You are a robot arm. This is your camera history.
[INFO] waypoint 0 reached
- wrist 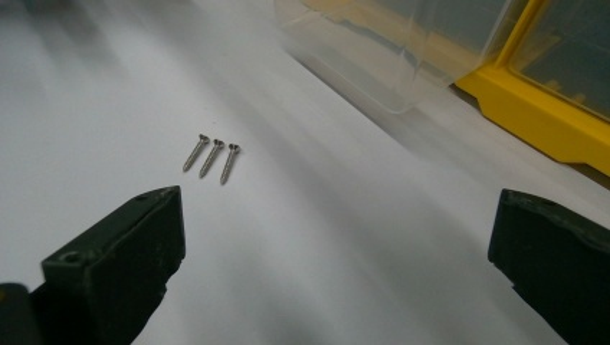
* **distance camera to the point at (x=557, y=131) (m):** 0.164
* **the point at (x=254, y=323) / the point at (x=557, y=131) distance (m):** 0.179
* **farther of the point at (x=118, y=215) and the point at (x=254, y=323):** point at (x=254, y=323)
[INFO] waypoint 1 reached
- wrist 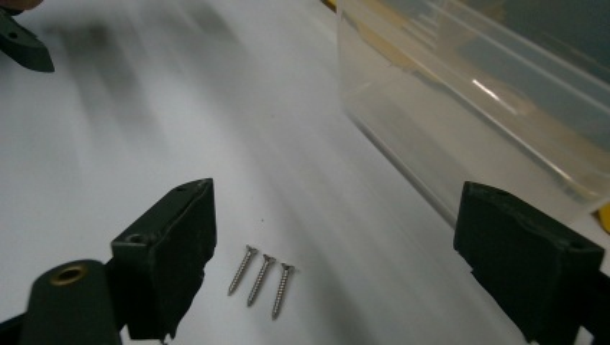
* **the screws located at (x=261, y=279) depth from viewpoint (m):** 0.149
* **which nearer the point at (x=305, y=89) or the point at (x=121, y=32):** point at (x=305, y=89)
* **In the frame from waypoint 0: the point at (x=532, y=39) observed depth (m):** 0.165
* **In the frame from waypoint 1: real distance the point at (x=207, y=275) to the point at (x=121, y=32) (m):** 0.236
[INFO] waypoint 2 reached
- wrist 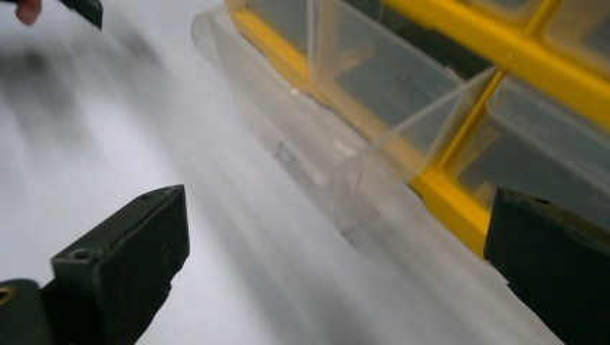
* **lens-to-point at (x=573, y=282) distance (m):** 0.065
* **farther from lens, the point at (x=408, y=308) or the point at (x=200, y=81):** point at (x=200, y=81)
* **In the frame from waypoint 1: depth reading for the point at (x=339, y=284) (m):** 0.147
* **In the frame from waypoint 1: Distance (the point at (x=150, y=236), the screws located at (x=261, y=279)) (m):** 0.095
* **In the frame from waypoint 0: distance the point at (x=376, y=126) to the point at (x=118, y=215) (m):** 0.154
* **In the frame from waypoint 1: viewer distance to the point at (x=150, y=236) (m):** 0.063
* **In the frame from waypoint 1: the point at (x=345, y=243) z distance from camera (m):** 0.157
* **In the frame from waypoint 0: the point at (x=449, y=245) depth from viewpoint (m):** 0.146
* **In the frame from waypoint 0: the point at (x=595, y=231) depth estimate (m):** 0.065
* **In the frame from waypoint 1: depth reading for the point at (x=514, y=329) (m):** 0.132
